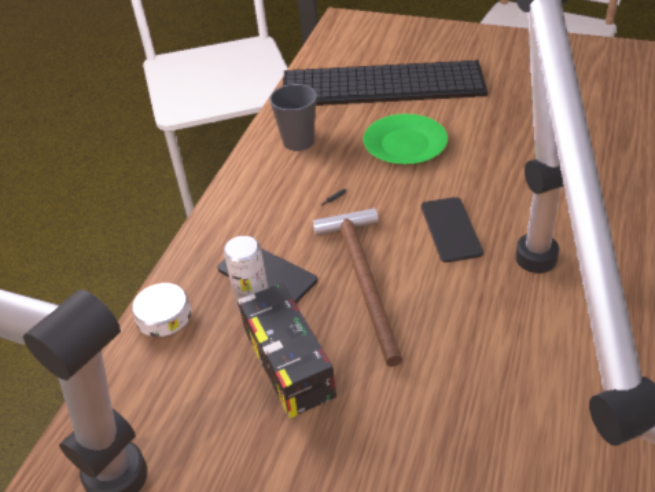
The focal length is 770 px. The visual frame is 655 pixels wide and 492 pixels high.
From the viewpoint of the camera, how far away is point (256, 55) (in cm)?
254.7

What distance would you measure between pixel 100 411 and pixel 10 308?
0.154 m

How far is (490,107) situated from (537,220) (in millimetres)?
474

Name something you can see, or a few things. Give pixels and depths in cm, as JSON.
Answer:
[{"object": "can", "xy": [161, 309], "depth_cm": 118.1}, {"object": "box", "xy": [287, 349], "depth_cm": 105.7}, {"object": "phone", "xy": [452, 230], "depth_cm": 129.6}, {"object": "plate", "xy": [405, 138], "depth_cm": 150.2}]

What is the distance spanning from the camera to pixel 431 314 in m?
1.177

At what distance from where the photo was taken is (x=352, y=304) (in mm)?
1205

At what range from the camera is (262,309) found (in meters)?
1.113

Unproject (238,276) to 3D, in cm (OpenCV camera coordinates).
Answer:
(-12.9, 4.5, 113.0)

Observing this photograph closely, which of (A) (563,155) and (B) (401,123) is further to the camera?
(B) (401,123)

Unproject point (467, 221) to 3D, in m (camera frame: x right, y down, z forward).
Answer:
(0.242, -0.042, 1.308)

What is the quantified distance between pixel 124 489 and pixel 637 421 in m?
0.622

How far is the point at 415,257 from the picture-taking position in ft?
4.159

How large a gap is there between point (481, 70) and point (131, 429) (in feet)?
3.543

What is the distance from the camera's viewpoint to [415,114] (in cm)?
153.5

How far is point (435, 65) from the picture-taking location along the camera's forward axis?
5.463 ft

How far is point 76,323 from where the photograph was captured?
737 millimetres
